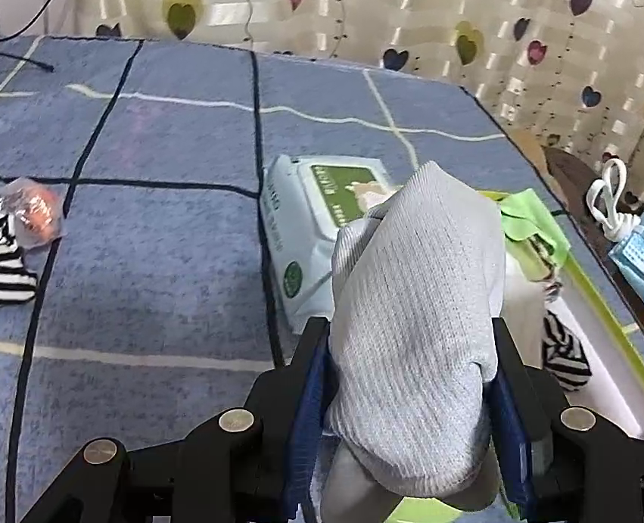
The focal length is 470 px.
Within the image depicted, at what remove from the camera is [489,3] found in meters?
0.64

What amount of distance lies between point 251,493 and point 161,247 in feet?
0.93

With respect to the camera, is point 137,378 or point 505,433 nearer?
point 505,433

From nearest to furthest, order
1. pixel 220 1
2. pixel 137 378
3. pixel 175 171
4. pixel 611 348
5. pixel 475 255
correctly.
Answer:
pixel 475 255 < pixel 137 378 < pixel 611 348 < pixel 175 171 < pixel 220 1

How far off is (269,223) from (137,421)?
0.17m

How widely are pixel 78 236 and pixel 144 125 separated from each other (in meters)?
0.16

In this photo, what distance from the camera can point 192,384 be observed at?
0.867 ft

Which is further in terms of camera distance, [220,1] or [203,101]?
[220,1]

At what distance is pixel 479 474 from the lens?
9.3cm

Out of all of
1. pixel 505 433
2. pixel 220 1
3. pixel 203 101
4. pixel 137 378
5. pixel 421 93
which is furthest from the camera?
pixel 421 93

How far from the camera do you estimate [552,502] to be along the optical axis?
0.06 metres

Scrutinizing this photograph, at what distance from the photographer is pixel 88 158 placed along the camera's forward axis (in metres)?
0.37

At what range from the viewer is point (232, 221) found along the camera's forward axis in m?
0.36

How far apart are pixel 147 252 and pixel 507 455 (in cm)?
29.8

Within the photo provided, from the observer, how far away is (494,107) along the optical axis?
2.658 ft

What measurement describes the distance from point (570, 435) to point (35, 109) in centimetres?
51.3

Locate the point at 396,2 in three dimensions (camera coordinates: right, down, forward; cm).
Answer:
(10.3, -39.6, 62.9)

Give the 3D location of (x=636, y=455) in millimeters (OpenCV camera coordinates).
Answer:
(51, 35, 61)

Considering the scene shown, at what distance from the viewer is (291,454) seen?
0.258 ft

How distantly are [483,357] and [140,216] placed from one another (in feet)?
1.02

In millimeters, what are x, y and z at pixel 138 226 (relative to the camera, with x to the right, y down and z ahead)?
(-141, -23, 337)

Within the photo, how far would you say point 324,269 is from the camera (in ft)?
0.92

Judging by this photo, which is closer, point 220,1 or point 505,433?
point 505,433
